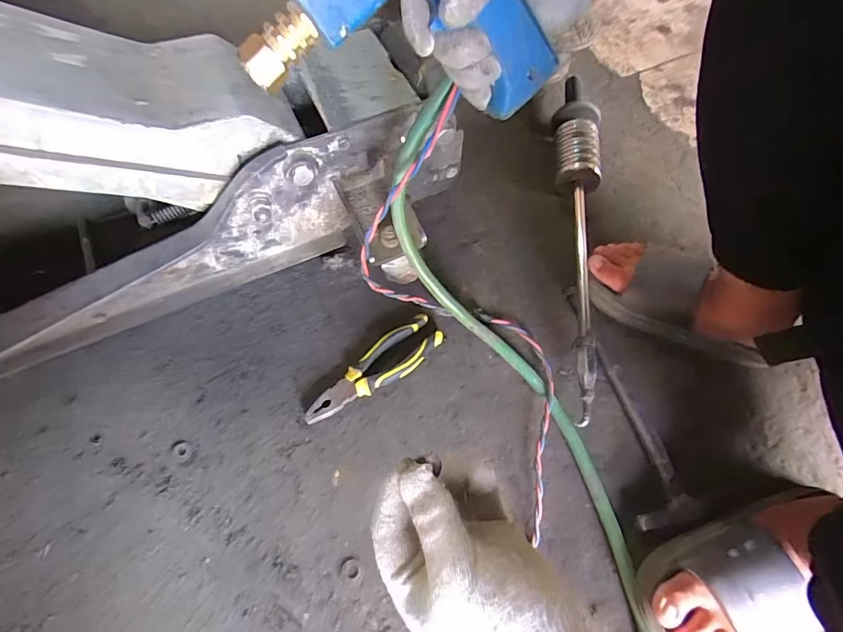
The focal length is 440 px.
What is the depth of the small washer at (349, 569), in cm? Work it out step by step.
Edge pixels: (351, 556), (351, 586)
Physical size parallel to the image plane ~ 3.3 cm
Size in pixels = 586 - 556 = 30 px
Depth = focal length * physical size / size in pixels = 440 * 3.3 / 30 = 48.4 cm
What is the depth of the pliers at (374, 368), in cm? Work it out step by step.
Edge pixels: (310, 425), (430, 315)
Physical size parallel to the image plane ~ 20.9 cm
Size in pixels = sqrt((430 - 310)**2 + (425 - 315)**2) = 163 px
Depth = focal length * physical size / size in pixels = 440 * 20.9 / 163 = 56.4 cm
